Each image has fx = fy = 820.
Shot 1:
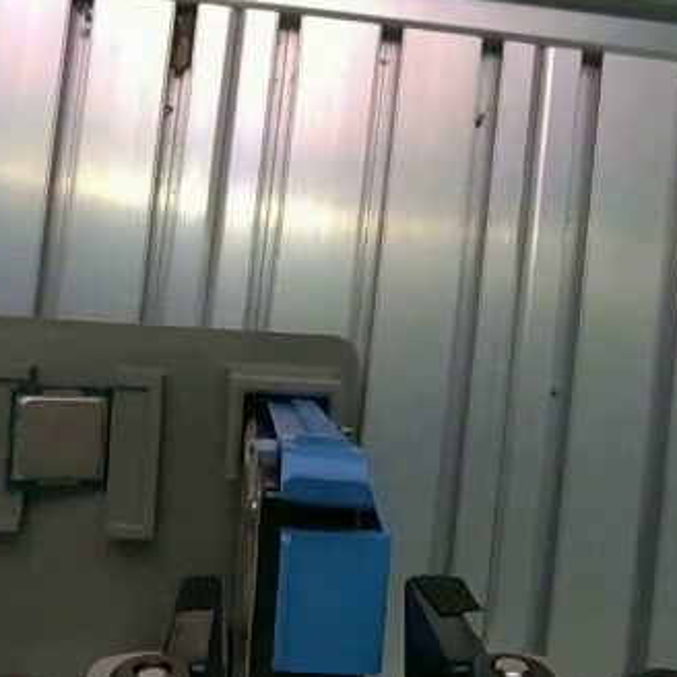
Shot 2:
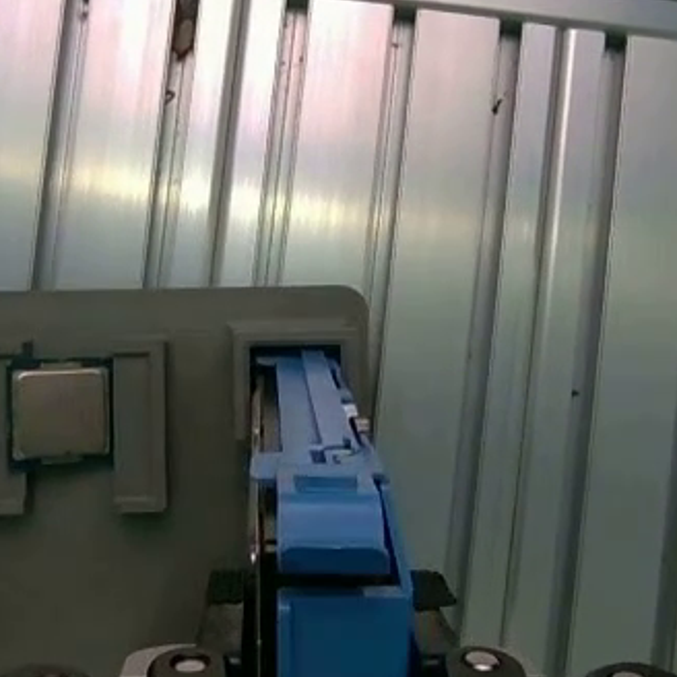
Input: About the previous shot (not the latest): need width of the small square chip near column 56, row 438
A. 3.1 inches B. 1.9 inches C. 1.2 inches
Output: C. 1.2 inches
